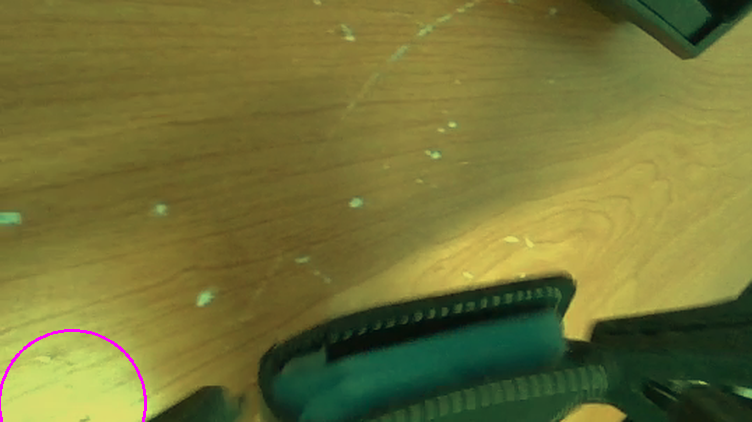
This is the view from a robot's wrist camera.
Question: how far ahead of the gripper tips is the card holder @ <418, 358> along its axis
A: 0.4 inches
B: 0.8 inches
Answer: B

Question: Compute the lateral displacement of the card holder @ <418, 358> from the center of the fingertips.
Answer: left 0.3 inches

